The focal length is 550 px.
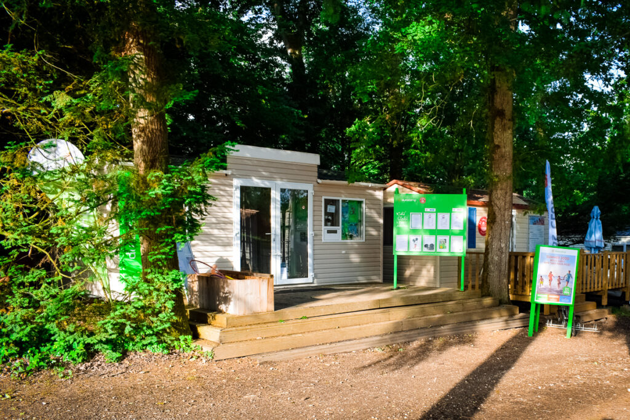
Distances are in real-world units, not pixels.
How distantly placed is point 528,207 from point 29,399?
1289 centimetres

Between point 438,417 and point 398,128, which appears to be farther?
point 398,128

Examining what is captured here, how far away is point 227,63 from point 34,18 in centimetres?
957

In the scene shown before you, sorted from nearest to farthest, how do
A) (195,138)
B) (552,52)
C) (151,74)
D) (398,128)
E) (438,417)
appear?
(438,417)
(151,74)
(552,52)
(398,128)
(195,138)

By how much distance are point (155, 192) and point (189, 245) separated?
120 inches

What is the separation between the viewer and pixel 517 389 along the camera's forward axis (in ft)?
20.6

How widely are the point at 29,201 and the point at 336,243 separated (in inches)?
267

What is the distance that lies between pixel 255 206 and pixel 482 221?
6051mm

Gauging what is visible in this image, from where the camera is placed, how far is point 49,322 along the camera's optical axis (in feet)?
20.5

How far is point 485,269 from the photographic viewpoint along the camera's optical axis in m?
11.1

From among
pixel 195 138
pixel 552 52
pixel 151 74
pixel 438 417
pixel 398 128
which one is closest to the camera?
pixel 438 417

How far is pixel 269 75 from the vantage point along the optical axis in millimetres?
19719

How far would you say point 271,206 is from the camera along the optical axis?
11.1 m

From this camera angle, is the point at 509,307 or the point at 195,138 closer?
the point at 509,307

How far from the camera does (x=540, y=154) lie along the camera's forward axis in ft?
39.5

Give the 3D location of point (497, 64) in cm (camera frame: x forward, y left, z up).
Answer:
(966, -319, 255)

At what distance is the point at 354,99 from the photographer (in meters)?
19.8

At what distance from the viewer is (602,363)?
25.3 ft

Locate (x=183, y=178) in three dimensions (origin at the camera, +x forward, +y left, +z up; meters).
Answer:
(6.54, 1.56, 0.37)

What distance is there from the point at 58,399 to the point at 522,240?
12.8 metres

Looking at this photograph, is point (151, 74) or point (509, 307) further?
point (509, 307)

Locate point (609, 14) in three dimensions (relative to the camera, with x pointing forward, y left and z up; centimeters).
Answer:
(1066, -568, 377)

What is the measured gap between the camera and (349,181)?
11469 mm
